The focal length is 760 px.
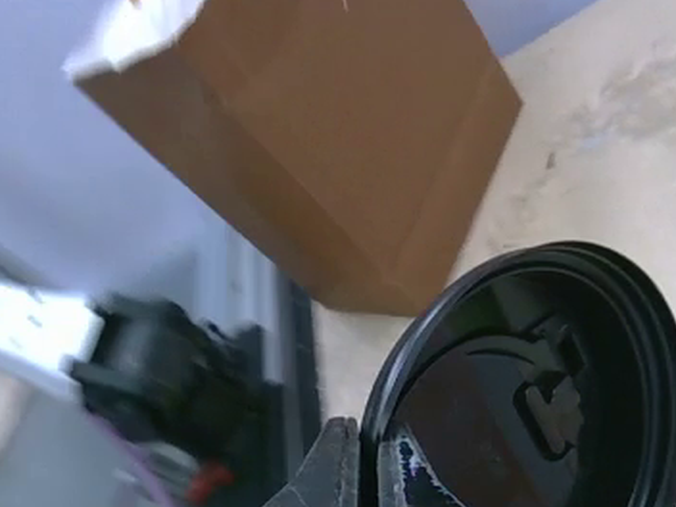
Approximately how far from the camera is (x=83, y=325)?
49.6 centimetres

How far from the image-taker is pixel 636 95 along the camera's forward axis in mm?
561

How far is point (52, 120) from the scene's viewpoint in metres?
0.738

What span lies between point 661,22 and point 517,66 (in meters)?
0.121

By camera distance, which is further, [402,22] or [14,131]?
[14,131]

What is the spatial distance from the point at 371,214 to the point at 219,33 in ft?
0.504

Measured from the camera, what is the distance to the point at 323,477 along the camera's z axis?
0.105 meters

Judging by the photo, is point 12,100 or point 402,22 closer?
point 402,22

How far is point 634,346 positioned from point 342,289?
1.326ft

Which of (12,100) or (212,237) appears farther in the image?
(212,237)

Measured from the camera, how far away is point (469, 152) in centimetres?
57.7

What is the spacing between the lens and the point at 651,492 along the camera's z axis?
0.167 meters

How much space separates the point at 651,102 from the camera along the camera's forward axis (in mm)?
548

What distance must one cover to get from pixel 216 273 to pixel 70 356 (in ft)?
0.889

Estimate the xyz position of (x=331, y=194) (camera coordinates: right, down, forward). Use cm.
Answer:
(-0.4, -3.5, 47.4)

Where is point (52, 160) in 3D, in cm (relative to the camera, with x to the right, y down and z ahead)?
(-27.8, -8.9, 76.8)

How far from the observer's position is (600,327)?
0.532 feet

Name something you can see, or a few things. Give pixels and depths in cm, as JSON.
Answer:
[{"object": "round black lid", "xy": [548, 419], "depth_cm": 16.3}]
